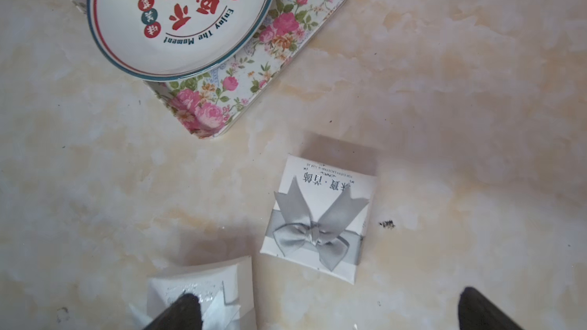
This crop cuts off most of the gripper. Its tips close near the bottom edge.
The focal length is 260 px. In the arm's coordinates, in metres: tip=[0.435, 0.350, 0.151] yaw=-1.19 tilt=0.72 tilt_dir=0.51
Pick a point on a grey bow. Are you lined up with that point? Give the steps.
Grey bow: pixel (301, 231)
Where the gripper would land, going straight down: (346, 269)
Offset right in the picture ≈ -0.032 m
Offset up in the picture ≈ 0.024 m
Picture right, in the arm's axes = (cos(yaw), sin(yaw)) = (cos(-1.19), sin(-1.19)) = (0.372, -0.928)
Picture up, in the arm's axes = (-sin(yaw), cos(yaw)) = (0.928, 0.372)
Move = offset right × picture right + offset up × picture up = -0.032 × (0.372, -0.928) + 0.024 × (0.928, 0.372) = (0.010, 0.039) m
Goal = tip + move = (0.435, 0.350) + (0.010, 0.039) = (0.445, 0.389) m
Distance to move = √(0.010² + 0.039²) = 0.040 m
Lined up (within 0.02 m)? 0.040 ≥ 0.02, so no
